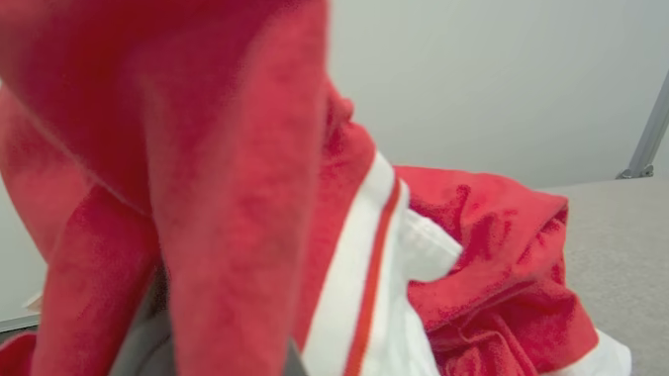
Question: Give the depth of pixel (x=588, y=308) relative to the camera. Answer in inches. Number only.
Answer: 15.2

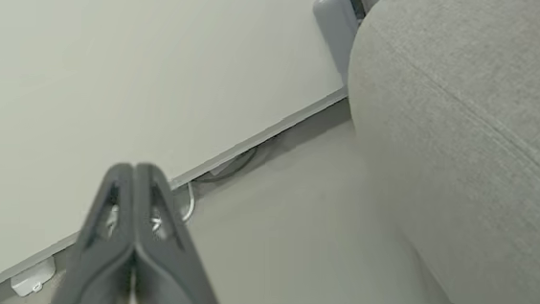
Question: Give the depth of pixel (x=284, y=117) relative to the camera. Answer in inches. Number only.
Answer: 32.6

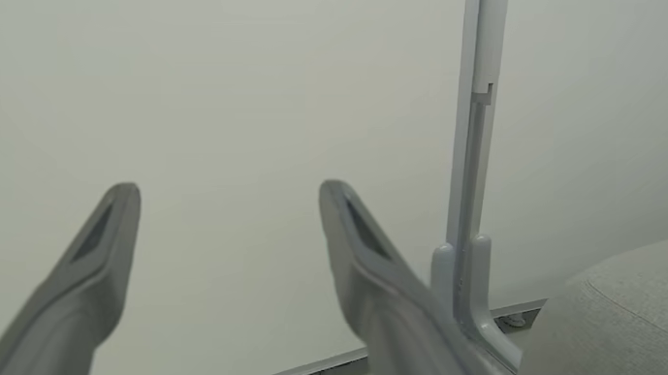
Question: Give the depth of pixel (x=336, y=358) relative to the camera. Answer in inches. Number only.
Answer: 32.1

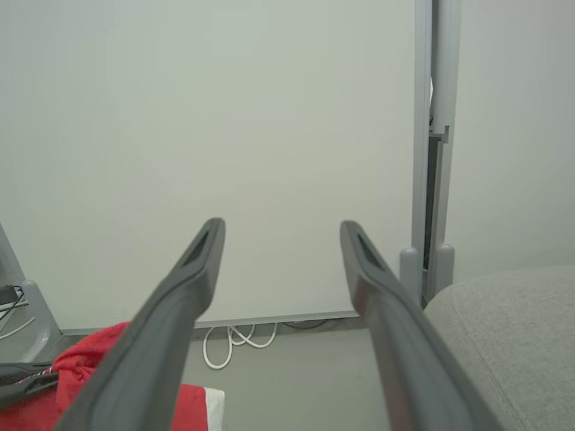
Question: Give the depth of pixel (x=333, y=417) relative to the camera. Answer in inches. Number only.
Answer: 22.6

